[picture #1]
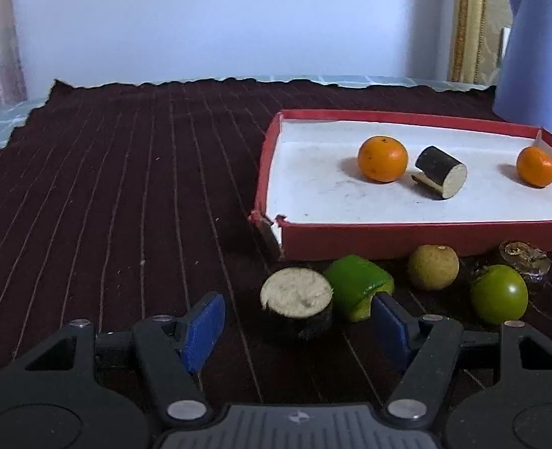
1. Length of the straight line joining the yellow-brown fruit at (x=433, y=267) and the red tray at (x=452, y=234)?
Straight line: 30mm.
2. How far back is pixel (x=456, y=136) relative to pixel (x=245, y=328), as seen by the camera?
Approximately 181mm.
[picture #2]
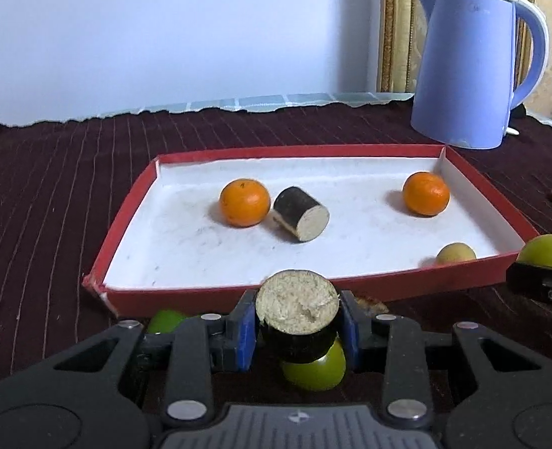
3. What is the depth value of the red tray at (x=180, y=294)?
It's 212mm away.
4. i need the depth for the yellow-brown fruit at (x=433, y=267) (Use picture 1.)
About 194mm.
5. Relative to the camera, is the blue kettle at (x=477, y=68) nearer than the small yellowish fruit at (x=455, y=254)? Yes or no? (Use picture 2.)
No
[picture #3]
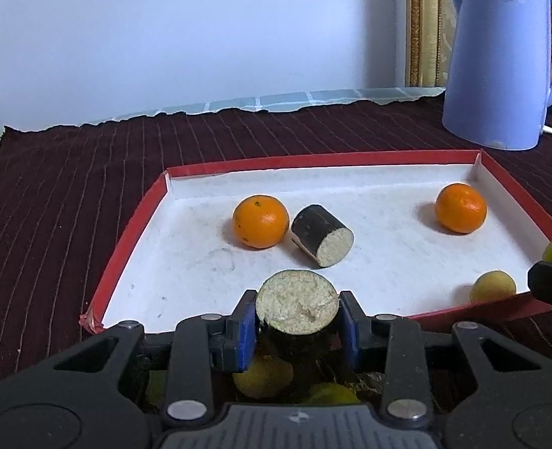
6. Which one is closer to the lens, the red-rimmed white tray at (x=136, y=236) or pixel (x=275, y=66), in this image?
It looks like the red-rimmed white tray at (x=136, y=236) is nearer.
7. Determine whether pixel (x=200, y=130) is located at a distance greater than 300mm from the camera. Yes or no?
Yes
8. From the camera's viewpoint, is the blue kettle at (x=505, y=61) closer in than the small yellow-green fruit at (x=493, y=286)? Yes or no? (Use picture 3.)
No
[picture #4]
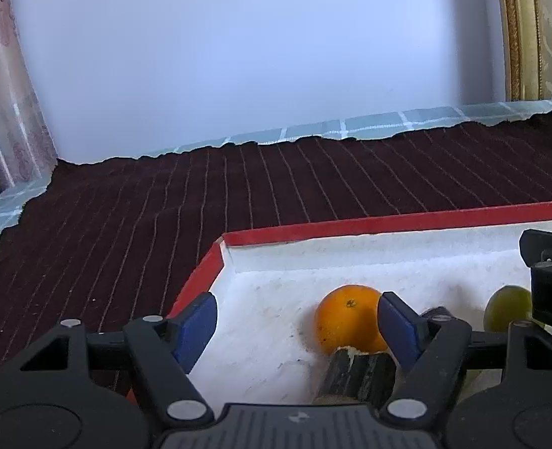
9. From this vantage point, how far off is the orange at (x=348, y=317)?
About 180mm.
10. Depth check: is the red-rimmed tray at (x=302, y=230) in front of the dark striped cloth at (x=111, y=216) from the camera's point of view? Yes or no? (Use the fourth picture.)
Yes
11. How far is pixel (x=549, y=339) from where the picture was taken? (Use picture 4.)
It's about 74mm away.
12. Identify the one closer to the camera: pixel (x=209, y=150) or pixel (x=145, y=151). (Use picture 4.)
Pixel (x=209, y=150), it seems.
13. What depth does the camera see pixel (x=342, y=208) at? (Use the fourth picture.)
332mm, roughly.
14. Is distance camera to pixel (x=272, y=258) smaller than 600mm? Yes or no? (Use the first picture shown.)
Yes
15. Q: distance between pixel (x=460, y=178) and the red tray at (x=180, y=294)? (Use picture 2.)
Best guess: 301mm.
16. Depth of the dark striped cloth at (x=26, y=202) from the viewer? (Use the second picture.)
Around 368mm.
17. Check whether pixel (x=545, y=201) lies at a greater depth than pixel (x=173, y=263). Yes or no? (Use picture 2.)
Yes
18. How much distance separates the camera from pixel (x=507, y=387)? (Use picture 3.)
It's about 59mm away.
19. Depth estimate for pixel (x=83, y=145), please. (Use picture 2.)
Approximately 506mm.
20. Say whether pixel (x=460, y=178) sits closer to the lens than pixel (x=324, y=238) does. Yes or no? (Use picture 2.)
No
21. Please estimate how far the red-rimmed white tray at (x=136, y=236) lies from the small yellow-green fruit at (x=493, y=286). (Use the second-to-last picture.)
Approximately 255mm.
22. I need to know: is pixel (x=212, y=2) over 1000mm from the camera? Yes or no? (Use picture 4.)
No
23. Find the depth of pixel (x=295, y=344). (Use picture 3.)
Roughly 132mm.
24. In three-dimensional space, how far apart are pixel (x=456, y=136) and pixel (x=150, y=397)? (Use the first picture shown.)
It comes to 395mm.
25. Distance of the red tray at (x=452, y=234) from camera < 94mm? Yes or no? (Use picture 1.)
No
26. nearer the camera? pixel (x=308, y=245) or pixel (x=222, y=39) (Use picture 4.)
Pixel (x=308, y=245), it seems.
